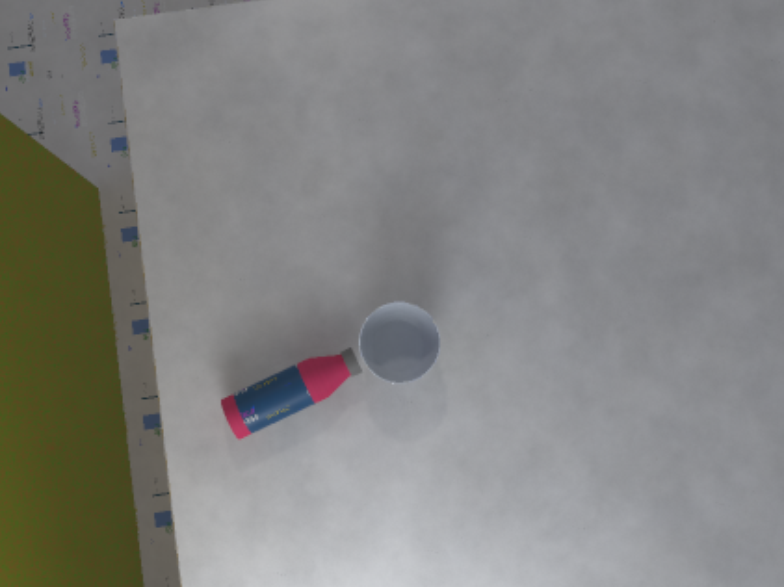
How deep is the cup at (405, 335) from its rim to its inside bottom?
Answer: 5.8 cm
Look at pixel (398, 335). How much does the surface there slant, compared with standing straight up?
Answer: 90 degrees
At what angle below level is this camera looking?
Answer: 83 degrees
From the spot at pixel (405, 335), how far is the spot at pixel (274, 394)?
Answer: 16.1 cm
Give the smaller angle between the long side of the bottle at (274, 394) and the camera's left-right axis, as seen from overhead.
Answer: 25 degrees
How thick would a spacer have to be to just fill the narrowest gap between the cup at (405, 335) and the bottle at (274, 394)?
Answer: 0.6 cm
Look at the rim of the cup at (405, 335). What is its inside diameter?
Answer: 8.3 cm
